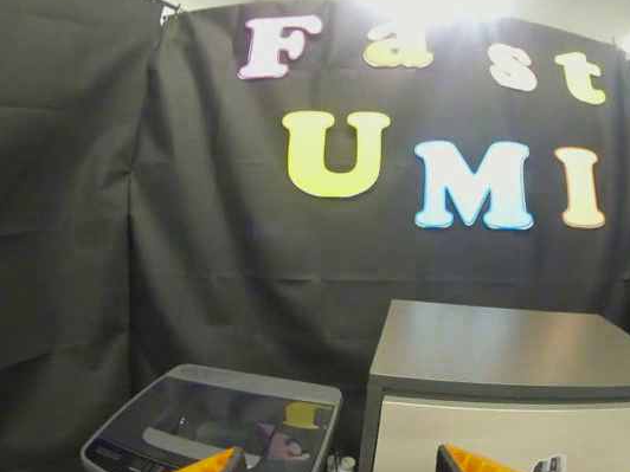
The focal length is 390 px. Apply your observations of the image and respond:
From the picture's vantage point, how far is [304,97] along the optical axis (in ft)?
3.801

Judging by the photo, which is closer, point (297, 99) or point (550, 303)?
point (550, 303)

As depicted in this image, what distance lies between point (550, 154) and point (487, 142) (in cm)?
21.5

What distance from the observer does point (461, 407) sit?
311mm

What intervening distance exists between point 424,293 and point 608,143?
89.7cm

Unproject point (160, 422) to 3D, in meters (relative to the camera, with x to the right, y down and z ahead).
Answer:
(-0.279, 0.356, 0.560)

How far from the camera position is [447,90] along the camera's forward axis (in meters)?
1.118

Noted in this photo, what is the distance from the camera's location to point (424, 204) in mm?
1112

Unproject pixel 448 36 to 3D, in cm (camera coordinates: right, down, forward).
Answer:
(43.0, -82.4, 112.7)

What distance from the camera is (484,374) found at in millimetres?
331

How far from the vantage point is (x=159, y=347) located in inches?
42.48

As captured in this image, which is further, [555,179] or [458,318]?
[555,179]

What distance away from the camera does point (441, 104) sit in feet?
3.669

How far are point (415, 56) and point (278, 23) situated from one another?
0.474 m

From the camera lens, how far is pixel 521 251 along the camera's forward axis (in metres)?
1.038

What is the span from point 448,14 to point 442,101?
17.84 inches
